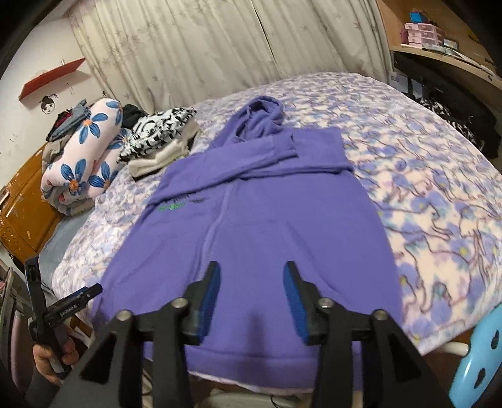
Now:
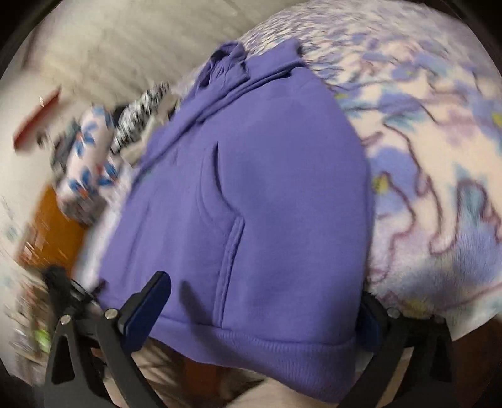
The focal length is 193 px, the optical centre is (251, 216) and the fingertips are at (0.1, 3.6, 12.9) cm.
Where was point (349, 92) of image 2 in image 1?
[383, 212]
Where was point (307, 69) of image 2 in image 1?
[353, 174]
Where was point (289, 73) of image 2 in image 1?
[340, 172]
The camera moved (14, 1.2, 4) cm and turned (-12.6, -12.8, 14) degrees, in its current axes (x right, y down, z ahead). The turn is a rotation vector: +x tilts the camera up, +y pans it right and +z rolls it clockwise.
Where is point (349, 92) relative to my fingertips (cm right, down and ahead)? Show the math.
Same point in image 1: (383, 212)
Lens distortion: too large to triangulate
Depth ≈ 13.9 cm
Right of the camera ≈ 9.4 cm
Down from the camera ≈ -11.8 cm
From the fingertips = (right, down, depth) - fingertips = (9.4, -11.8, 13.9) - (0.1, 3.6, 12.9) = (9.3, -15.4, 1.0) cm
Would closing now pinch that exact spot? no
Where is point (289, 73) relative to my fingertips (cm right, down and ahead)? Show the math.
Same point in image 1: (340, 172)
Lens distortion: large, but it has little effect on this depth
Without the rotation = (340, 172) rotated by (12.6, 12.8, -14) degrees = (389, 81)
Disparity in x = 389 - 289 = 100 px
Pixels from centre = 389 - 251 = 138 px
Depth = (focal length × move right - pixels from centre × move ahead) / disparity = (193 × 14 - 138 × 4) / 100 = (2702 - 552) / 100 = 2150 / 100 = 21.5 cm
Right of the camera ≈ 5.4 cm
Down from the camera ≈ -20.4 cm
From the fingertips = (right, down, depth) - fingertips = (5.4, -20.4, 21.5) - (0.1, 3.6, 12.9) = (5.3, -24.0, 8.6) cm
Would closing now pinch that exact spot? no
